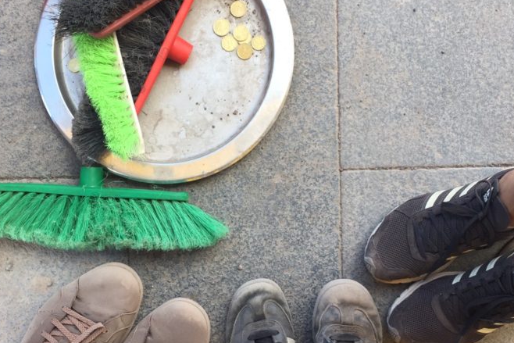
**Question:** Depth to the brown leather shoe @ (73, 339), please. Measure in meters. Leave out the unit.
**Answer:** 0.864

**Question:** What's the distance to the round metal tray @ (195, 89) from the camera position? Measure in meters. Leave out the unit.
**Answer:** 0.873

